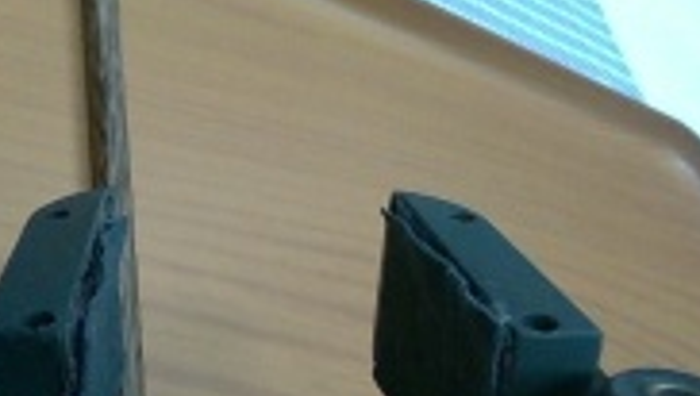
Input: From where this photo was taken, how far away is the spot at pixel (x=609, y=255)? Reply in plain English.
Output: The spot at pixel (x=609, y=255) is at a depth of 11.8in.
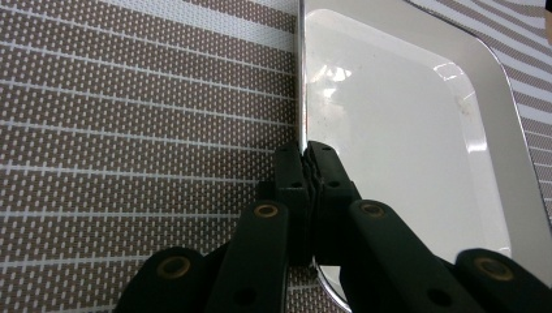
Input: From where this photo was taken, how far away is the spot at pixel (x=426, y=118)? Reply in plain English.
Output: The spot at pixel (x=426, y=118) is at a depth of 6.3in.
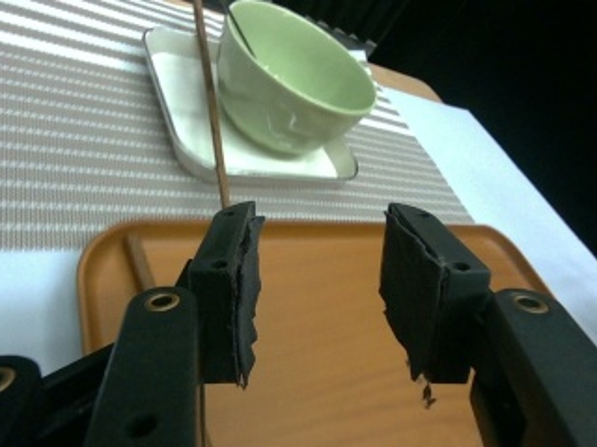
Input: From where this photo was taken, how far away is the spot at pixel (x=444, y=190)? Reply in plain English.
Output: The spot at pixel (x=444, y=190) is at a depth of 16.7in.
